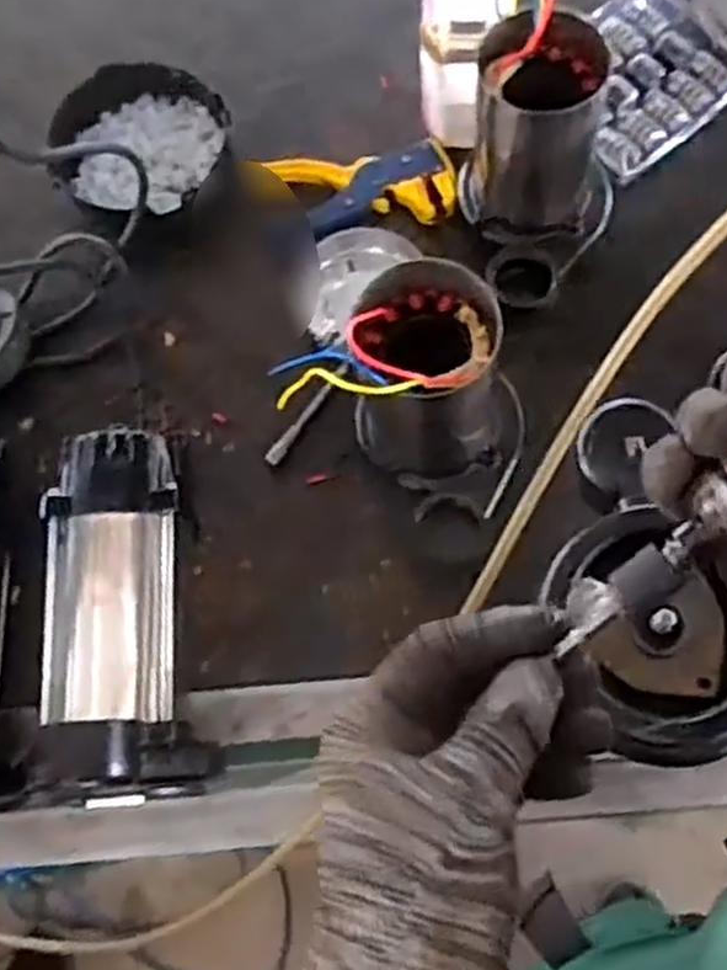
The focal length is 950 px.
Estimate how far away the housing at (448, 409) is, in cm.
64.8
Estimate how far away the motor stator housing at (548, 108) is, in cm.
70.6
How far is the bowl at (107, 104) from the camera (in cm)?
78.9
